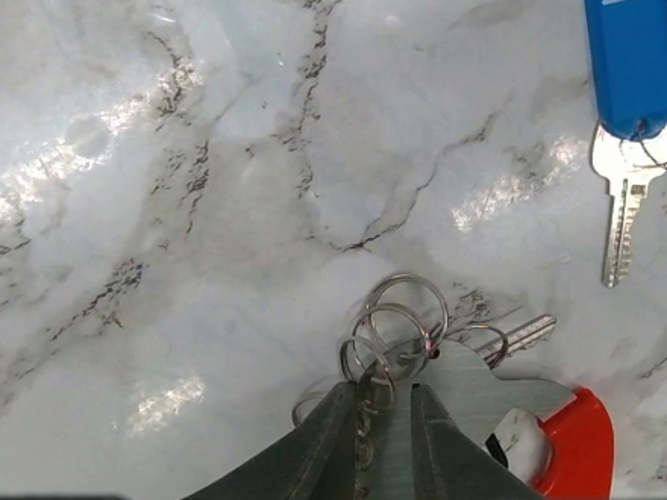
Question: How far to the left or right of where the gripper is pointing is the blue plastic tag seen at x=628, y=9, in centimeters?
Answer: That's 6.4 cm right.

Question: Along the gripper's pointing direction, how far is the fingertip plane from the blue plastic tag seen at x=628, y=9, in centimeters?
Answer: About 8.0 cm, forward only.

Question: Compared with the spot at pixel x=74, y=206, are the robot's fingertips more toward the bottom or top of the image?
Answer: The robot's fingertips are closer to the bottom edge than the spot at pixel x=74, y=206.

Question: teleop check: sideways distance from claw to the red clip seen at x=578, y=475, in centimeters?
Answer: Best guess: 6.2 cm right.

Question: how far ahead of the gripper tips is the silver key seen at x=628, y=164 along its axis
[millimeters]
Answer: I'd say 64 mm.

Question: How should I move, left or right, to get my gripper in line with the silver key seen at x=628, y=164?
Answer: Right, as far as I can tell.

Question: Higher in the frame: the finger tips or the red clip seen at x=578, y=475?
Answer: The finger tips are higher in the frame.

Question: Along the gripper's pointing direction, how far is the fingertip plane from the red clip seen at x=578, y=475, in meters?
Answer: Still 0.006 m.

